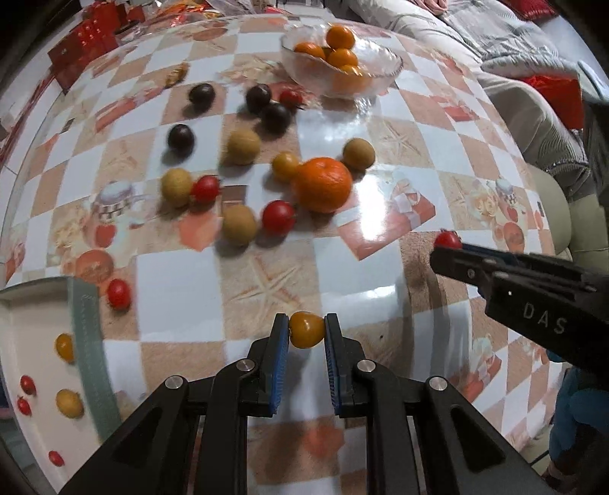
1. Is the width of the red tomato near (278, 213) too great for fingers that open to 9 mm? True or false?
True
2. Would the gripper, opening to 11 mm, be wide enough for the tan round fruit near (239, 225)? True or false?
False
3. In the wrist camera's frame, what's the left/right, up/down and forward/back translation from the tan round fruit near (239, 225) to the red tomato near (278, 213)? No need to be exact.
23 mm right, 8 mm up, 5 mm forward
